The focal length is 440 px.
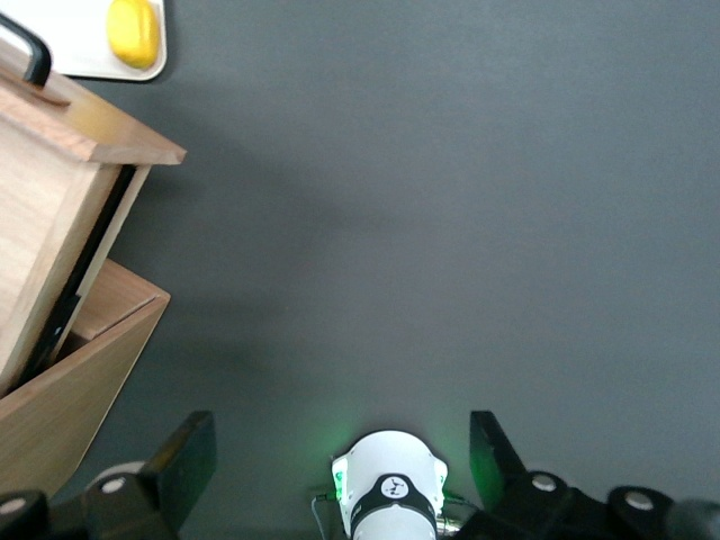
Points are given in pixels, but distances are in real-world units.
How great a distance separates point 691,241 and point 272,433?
689 mm

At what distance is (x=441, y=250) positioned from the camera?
2.011ft

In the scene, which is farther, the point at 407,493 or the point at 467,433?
the point at 467,433

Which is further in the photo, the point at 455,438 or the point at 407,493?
the point at 455,438

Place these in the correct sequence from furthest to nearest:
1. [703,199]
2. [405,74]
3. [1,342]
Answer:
[703,199] > [405,74] > [1,342]

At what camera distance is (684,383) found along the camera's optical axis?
0.676m

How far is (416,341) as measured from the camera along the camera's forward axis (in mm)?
649

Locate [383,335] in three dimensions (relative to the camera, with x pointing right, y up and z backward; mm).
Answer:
(27, -97, -646)

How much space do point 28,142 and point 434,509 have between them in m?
0.610

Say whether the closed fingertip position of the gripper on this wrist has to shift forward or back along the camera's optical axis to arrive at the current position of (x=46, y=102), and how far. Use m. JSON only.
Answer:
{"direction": "forward", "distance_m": 0.124}

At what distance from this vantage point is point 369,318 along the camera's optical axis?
639mm

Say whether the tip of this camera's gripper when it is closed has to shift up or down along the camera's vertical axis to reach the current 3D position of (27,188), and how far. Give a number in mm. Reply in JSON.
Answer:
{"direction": "up", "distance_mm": 110}

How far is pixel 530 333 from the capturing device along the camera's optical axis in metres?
0.650

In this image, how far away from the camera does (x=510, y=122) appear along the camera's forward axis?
0.568 metres

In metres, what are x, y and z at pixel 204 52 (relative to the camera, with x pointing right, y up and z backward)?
(-0.202, 0.275, -0.540)

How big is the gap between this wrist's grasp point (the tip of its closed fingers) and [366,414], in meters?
0.554

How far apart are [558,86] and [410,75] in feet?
0.634

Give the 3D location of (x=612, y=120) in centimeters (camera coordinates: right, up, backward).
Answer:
(32.8, 19.9, -56.9)

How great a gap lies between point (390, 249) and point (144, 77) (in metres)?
0.387

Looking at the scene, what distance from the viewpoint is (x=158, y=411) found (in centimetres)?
67.5

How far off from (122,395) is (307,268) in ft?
1.173

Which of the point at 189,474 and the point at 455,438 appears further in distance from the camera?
the point at 455,438

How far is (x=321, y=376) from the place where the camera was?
663mm

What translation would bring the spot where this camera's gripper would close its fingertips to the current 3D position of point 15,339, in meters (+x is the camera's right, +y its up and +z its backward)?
(-0.259, 0.001, -0.175)

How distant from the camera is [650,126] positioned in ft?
1.876

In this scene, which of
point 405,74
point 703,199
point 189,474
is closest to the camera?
point 189,474

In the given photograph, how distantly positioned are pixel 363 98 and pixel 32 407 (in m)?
0.481
